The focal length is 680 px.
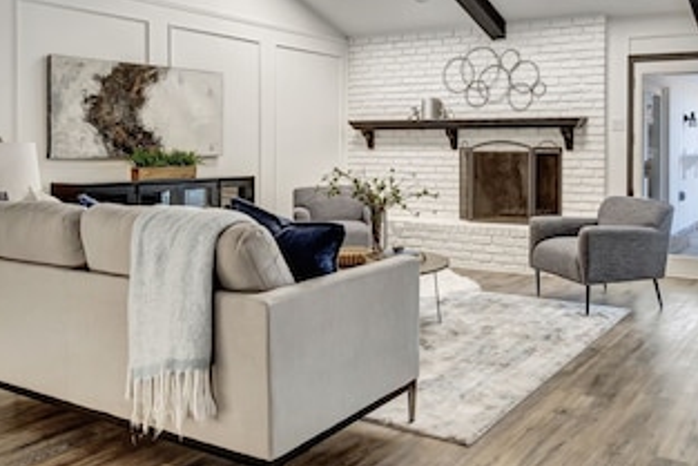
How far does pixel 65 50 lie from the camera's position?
17.6ft

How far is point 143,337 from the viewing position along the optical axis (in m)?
2.55

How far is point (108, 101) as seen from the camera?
5594mm

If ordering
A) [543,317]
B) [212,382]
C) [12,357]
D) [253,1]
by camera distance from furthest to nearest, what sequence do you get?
[253,1], [543,317], [12,357], [212,382]

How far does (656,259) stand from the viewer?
185 inches

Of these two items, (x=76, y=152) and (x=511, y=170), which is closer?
(x=76, y=152)

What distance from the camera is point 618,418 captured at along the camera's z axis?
2.97 metres

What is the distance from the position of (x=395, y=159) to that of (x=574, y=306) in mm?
3131

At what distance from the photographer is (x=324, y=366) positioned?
2.53 meters

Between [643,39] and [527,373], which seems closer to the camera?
[527,373]

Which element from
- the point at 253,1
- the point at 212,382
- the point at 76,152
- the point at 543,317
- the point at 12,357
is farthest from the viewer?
the point at 253,1

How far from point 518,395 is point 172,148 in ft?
12.8

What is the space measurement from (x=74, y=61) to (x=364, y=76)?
3.13 metres

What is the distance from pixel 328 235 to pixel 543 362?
1742 mm

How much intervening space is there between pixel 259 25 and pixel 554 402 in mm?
4826

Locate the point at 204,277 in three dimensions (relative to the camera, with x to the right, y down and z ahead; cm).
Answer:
(-45, 13, 239)

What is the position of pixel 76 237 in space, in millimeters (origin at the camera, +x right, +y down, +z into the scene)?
(-1012, -4, 2920)

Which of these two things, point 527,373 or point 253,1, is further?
point 253,1

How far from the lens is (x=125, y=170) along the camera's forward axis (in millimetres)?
5830

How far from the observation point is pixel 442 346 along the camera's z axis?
13.3ft

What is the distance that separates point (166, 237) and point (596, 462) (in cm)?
178

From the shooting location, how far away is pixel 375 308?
273 centimetres

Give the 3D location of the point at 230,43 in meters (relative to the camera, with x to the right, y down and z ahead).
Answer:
(-1.07, -1.77, 6.48)
